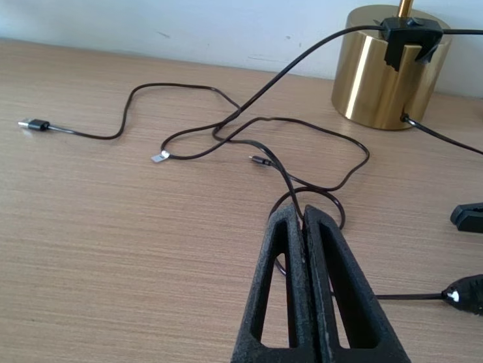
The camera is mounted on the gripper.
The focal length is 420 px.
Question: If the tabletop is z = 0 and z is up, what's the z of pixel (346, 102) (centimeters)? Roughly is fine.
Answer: Measured up from the tabletop, pixel (346, 102) is at 2 centimetres.

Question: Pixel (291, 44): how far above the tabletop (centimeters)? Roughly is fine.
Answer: Pixel (291, 44) is 4 centimetres above the tabletop.

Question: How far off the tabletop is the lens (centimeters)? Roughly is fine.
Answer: The camera is 27 centimetres above the tabletop.

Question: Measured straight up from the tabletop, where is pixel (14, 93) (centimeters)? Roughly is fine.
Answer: Pixel (14, 93) is 0 centimetres above the tabletop.

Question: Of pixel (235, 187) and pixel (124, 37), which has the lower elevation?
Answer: Of pixel (235, 187) and pixel (124, 37), pixel (235, 187) is lower.

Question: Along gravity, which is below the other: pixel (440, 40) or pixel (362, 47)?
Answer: The one that's lower is pixel (362, 47).

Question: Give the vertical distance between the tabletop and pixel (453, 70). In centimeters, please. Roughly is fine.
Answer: Relative to the tabletop, the height of pixel (453, 70) is 3 centimetres.

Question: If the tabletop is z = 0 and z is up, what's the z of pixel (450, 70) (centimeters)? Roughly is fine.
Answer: Relative to the tabletop, the height of pixel (450, 70) is 3 centimetres.

